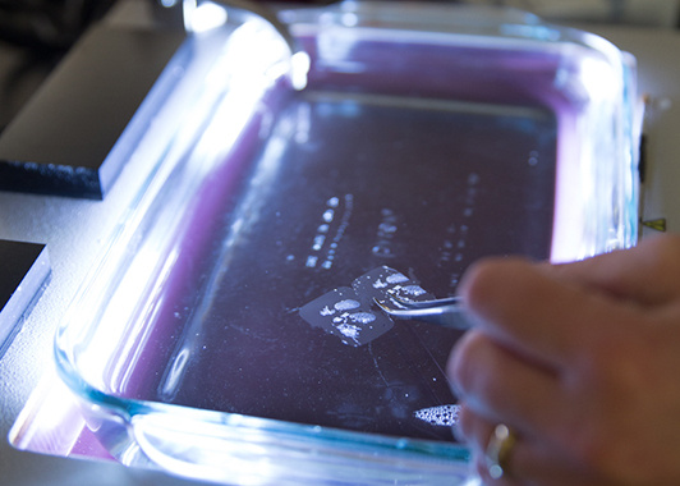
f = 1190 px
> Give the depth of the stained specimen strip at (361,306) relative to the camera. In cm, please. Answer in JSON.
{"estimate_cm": 44.9}
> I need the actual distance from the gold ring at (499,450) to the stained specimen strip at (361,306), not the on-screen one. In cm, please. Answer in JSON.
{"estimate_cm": 11.6}
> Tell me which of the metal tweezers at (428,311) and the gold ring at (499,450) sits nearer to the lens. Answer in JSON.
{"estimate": "gold ring"}
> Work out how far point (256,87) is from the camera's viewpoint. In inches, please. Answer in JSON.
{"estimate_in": 22.9}
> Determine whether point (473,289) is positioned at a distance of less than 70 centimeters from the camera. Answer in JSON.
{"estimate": true}
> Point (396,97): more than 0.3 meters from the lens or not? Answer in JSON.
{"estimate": true}
